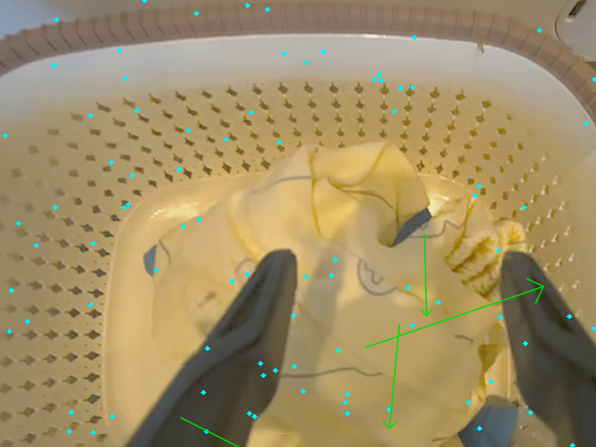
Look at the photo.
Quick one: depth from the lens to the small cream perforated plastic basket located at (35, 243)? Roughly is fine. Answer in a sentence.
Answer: The camera is 306 mm from the small cream perforated plastic basket located at (35, 243).
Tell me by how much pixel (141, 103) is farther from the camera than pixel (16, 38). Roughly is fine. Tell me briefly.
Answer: 39 mm more distance.
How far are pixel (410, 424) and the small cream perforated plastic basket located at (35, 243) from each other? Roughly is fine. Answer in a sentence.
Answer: That's roughly 213 mm.
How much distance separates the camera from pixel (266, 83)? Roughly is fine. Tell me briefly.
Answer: Estimated at 262 mm.
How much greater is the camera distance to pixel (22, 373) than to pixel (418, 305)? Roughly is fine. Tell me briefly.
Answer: by 70 mm
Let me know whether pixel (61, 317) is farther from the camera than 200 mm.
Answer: Yes.
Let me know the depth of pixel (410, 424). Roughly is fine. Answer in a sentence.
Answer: It's 229 mm away.
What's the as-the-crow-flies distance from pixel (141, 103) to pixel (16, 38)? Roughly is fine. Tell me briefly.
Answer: Looks like 60 mm.
